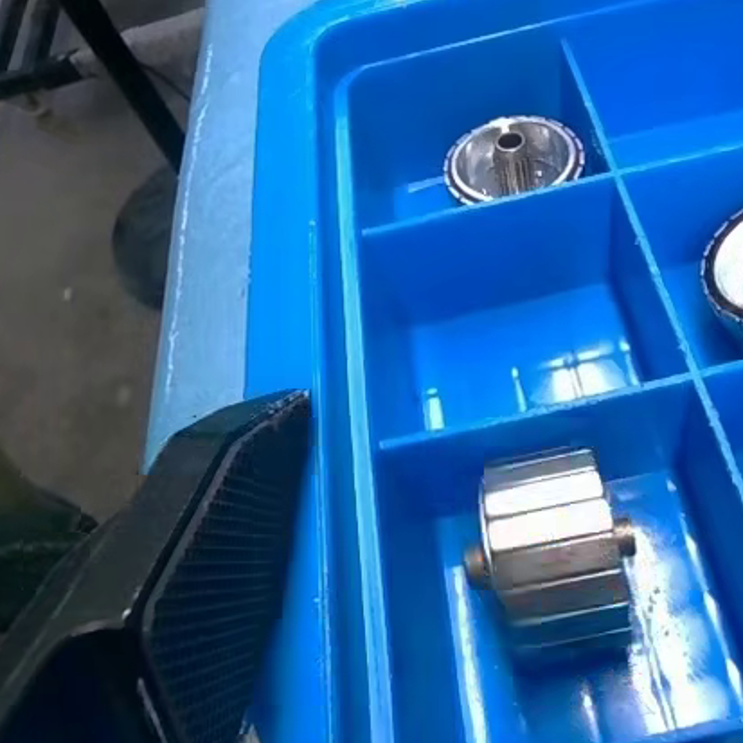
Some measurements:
grip width for the shiny toothed metal roller at [549, 555]:
26 millimetres.
